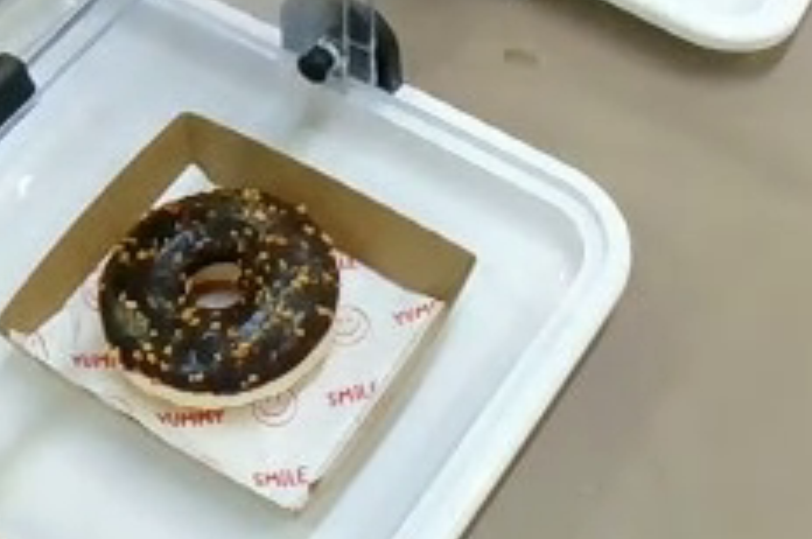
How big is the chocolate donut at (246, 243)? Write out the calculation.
Actual span ≈ 9.1 cm
Opposite edges: (99, 297), (337, 297)
Span in pixels = 337 - 99 = 238 px
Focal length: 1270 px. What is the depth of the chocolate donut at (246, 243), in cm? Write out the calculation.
Depth = focal length × actual span / span in pixels = 1270 × 9.1 / 238 = 48.6 cm
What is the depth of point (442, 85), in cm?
56.6
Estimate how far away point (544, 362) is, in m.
0.468
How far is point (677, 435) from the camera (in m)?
0.481
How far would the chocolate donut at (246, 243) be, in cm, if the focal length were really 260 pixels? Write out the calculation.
Depth = focal length × actual span / span in pixels = 260 × 9.1 / 238 = 9.9 cm
